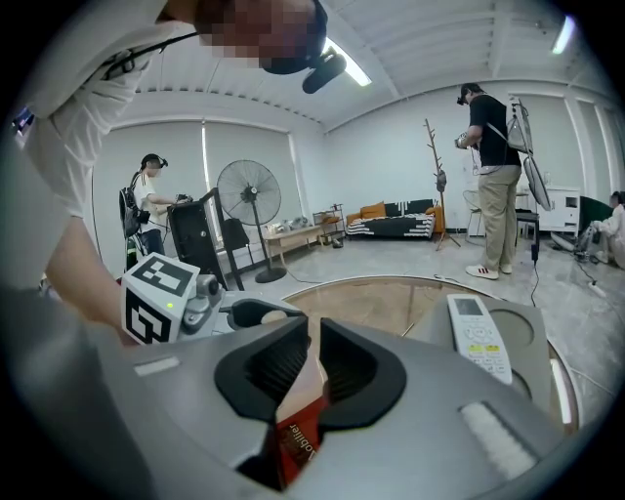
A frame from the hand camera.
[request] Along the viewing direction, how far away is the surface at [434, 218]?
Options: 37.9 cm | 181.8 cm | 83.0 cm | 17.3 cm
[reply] 181.8 cm
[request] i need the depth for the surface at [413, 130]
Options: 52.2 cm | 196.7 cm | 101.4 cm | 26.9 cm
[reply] 196.7 cm
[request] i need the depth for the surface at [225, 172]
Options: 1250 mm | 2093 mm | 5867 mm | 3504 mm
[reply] 1250 mm
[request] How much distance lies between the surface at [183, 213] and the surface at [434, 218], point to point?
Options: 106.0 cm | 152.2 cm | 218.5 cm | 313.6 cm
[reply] 313.6 cm
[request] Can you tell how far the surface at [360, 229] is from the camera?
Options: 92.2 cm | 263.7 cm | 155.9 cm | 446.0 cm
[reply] 263.7 cm
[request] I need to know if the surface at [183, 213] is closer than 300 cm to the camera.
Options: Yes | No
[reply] Yes
